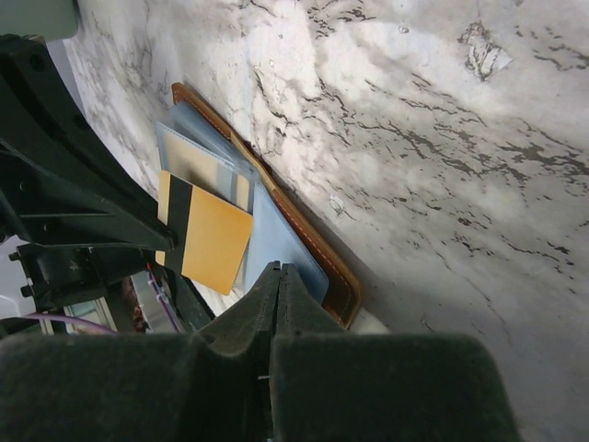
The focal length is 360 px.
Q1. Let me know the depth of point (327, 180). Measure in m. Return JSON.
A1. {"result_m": 0.132}

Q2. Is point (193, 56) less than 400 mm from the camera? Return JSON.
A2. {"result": true}

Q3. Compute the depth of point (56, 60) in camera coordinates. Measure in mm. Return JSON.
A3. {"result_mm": 569}

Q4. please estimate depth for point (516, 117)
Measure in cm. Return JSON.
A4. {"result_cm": 7.3}

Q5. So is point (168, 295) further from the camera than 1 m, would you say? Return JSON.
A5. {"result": false}

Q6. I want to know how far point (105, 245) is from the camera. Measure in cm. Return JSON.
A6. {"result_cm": 21.2}

